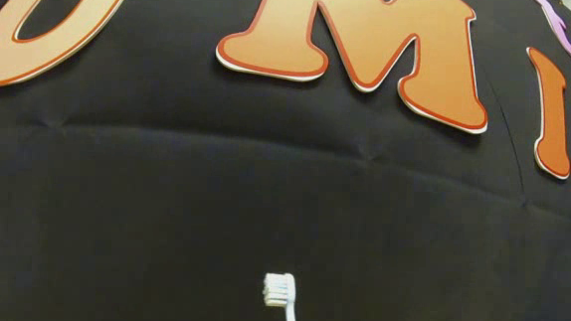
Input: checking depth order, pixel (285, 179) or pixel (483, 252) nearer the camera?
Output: Pixel (285, 179)
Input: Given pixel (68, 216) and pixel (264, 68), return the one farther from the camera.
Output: Pixel (264, 68)
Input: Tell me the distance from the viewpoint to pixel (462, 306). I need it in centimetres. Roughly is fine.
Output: 38 centimeters
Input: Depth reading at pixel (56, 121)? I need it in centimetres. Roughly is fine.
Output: 28 centimeters
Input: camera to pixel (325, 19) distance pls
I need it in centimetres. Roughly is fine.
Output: 37 centimeters
